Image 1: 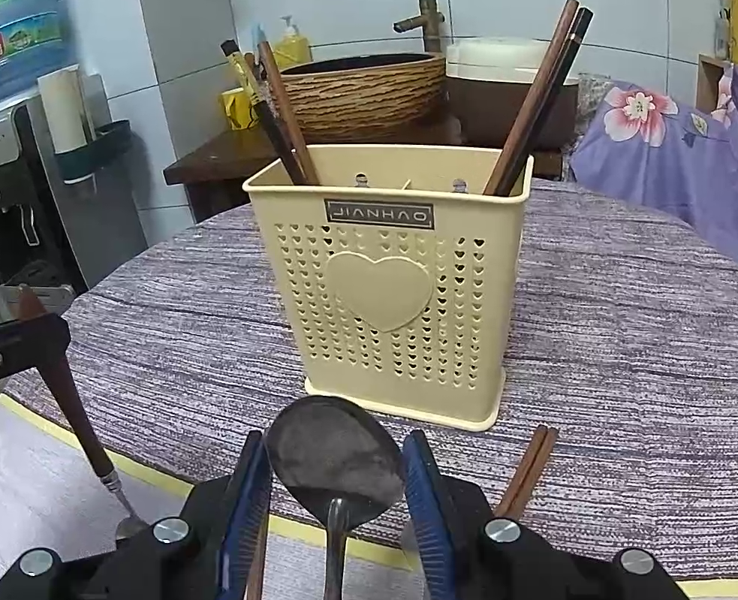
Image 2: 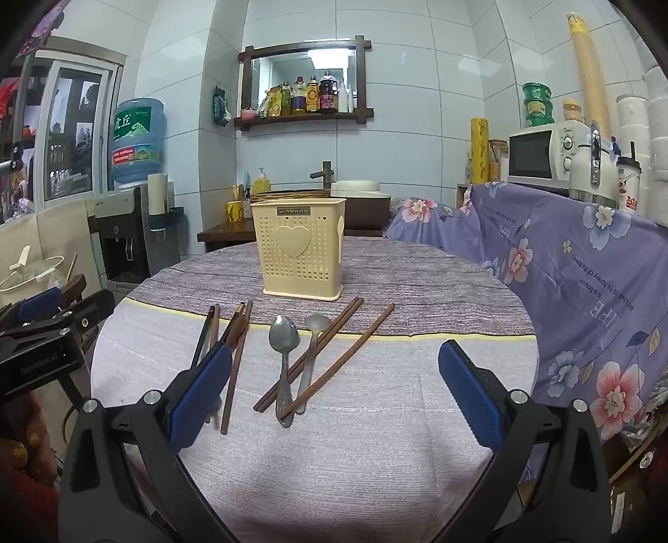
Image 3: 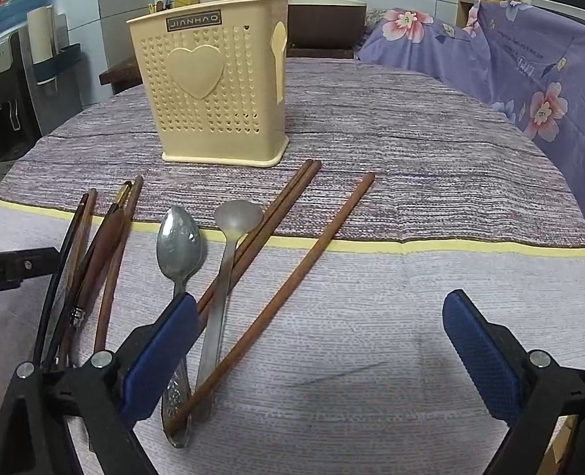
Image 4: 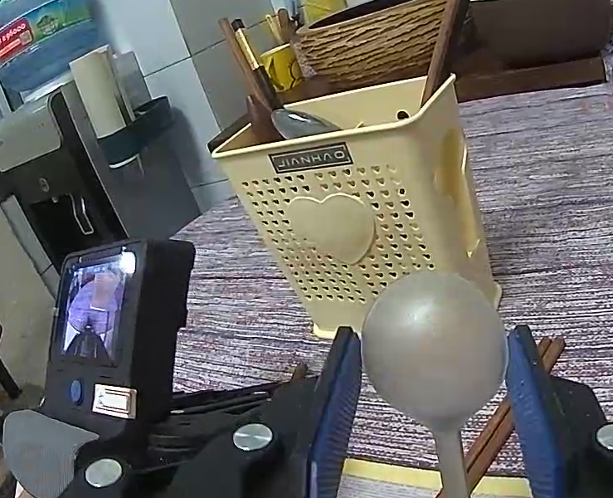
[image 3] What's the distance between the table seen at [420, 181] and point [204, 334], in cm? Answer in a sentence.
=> Taking depth into account, the table seen at [420, 181] and point [204, 334] are 21.6 cm apart.
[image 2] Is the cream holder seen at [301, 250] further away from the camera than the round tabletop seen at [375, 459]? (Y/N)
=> Y.
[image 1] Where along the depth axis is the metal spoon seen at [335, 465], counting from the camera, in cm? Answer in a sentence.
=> By my estimate, the metal spoon seen at [335, 465] is 12.1 cm from the camera.
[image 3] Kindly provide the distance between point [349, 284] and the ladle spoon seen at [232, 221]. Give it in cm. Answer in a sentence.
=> The ladle spoon seen at [232, 221] lies at a distance from point [349, 284] of about 9.7 cm.
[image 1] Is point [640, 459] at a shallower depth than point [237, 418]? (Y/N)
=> Y.
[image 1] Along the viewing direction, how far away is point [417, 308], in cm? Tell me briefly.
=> The depth of point [417, 308] is 23.5 cm.
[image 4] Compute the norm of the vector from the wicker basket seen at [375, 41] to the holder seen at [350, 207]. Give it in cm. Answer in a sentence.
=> The estimated distance from the holder seen at [350, 207] to the wicker basket seen at [375, 41] is 66.1 cm.
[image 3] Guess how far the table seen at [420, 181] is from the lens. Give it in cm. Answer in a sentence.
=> Relative to the camera, the table seen at [420, 181] sits at a depth of 26.1 cm.
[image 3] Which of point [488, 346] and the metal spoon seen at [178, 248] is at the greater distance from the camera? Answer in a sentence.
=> Between the metal spoon seen at [178, 248] and point [488, 346], the one that lies farther from the camera is the metal spoon seen at [178, 248].
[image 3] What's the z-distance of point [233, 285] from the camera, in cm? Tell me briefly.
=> The range from the camera to point [233, 285] is 19.4 cm.
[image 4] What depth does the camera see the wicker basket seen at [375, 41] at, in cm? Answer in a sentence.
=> From where the picture was taken, the wicker basket seen at [375, 41] is about 83.6 cm away.
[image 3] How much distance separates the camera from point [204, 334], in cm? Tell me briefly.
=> The z-distance from the camera to point [204, 334] is 17.2 cm.
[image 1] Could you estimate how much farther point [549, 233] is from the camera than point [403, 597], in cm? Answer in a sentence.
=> From the camera, point [549, 233] is more distant than point [403, 597] by 27.9 cm.
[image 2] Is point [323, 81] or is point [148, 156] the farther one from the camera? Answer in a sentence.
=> Between point [323, 81] and point [148, 156], the more distant from the lens is point [323, 81].
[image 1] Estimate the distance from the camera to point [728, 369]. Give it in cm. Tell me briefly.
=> Point [728, 369] sits 27.6 cm from the camera.
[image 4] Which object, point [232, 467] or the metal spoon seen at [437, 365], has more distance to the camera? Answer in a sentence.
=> Of point [232, 467] and the metal spoon seen at [437, 365], the camera is farther from the metal spoon seen at [437, 365].
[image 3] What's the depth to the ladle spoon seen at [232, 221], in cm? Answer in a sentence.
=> In camera coordinates, the ladle spoon seen at [232, 221] has a depth of 22.8 cm.
